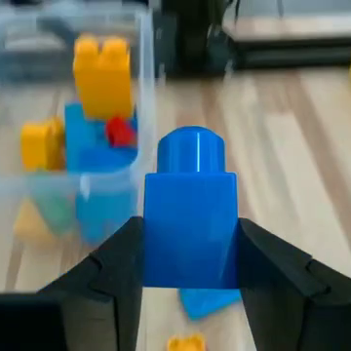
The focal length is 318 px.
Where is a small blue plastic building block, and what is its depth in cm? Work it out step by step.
Location: (189, 216)
Edge pixels: (190, 286), (191, 126)
Apparent size = sqrt((191 - 190)**2 + (286 - 126)**2) = 160 px
Real size ~ 5.4 cm
Distance = focal length * real size / apparent size = 318 * 5.4 / 160 = 10.7 cm
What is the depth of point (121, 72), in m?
0.353
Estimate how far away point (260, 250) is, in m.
0.081
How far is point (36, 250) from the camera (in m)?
0.345
